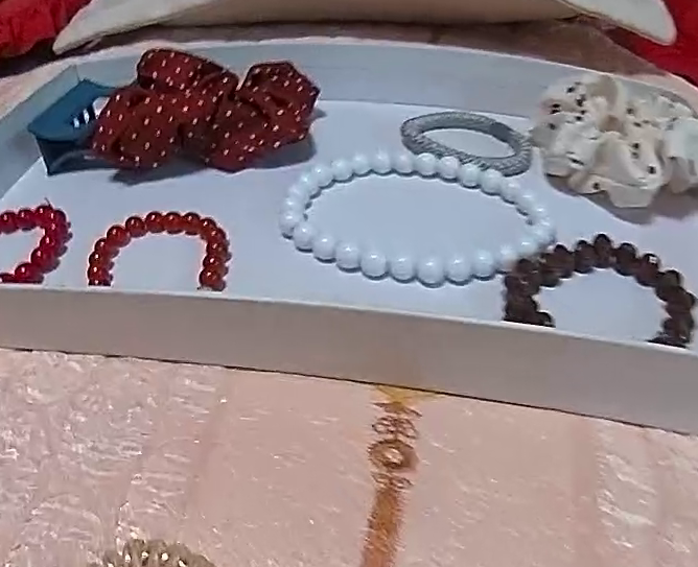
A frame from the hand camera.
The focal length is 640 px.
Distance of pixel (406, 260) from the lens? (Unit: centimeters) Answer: 21.5 centimeters
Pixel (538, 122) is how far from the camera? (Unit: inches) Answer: 11.4 inches
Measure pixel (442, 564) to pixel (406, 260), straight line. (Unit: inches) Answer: 4.1 inches
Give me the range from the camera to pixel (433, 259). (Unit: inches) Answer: 8.5 inches
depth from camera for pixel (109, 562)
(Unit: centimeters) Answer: 13.5 centimeters
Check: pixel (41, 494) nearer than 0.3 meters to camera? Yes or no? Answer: Yes
